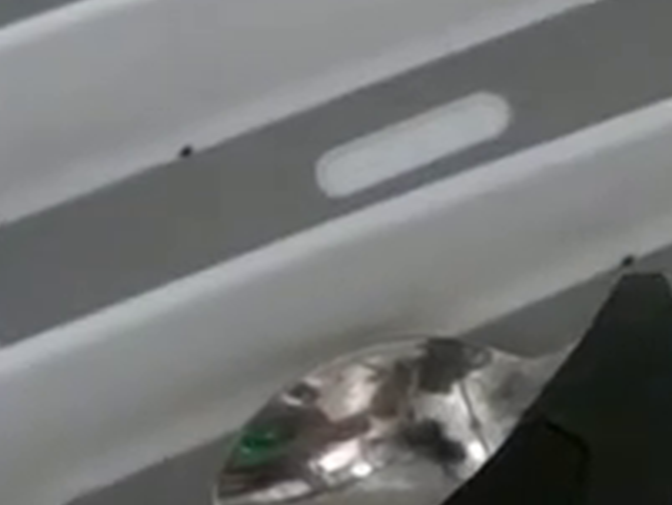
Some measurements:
Operator: What's the range from the camera to the point at [265, 433]?
Robot: Depth: 0.200 m.
Operator: how far away is the point at [142, 118] from the camera in this shot
Robot: Roughly 0.236 m.
Operator: Which is nearest the camera out of the point at [309, 322] and the point at [593, 419]?
Robot: The point at [593, 419].
Operator: Between the point at [41, 419] and the point at [299, 88], what's closest to the camera?
Robot: The point at [41, 419] is the nearer one.
Operator: How far from the camera would you say the point at [252, 8] is?
Robot: The camera is 0.219 m from the point at [252, 8].
Operator: need distance the point at [252, 8] to the point at [41, 419]
Robot: roughly 0.083 m
Operator: Could you tell me how far apart the point at [309, 322] and the point at [299, 88] really are?
Robot: Roughly 0.064 m in a straight line.
